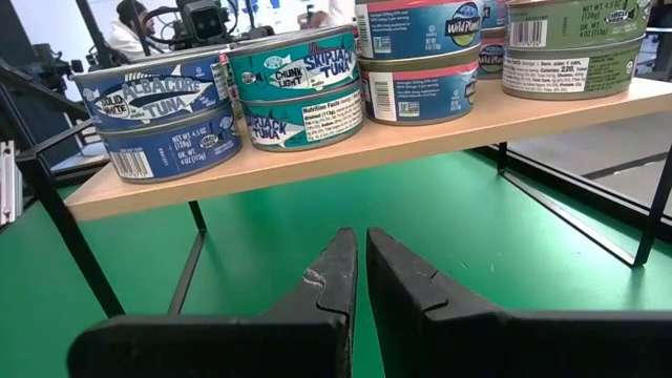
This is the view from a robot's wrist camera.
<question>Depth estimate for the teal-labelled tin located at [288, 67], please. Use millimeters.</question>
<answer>approx. 198 millimeters</answer>
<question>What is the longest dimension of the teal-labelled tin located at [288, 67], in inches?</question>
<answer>approx. 3.1 inches</answer>
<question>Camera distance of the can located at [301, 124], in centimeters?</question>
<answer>approx. 21.6 centimeters</answer>
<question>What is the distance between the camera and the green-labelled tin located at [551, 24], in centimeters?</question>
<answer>approx. 22.3 centimeters</answer>
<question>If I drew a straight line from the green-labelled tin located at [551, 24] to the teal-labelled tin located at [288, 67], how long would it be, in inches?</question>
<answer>approx. 7.0 inches</answer>
